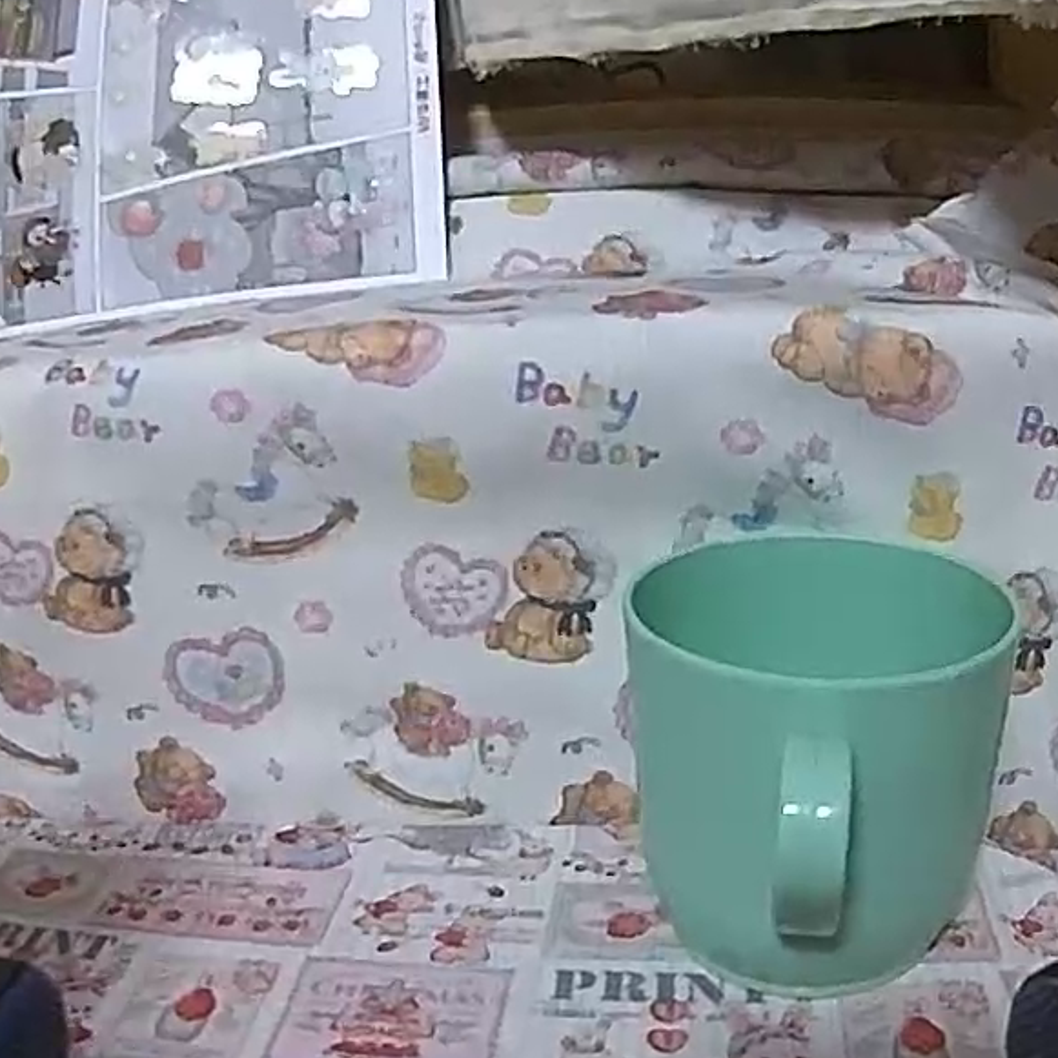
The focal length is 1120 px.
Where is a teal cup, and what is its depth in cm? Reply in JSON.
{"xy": [816, 685], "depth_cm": 20.6}
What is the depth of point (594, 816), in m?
0.328
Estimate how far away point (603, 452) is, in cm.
27.9
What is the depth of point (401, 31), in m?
0.352
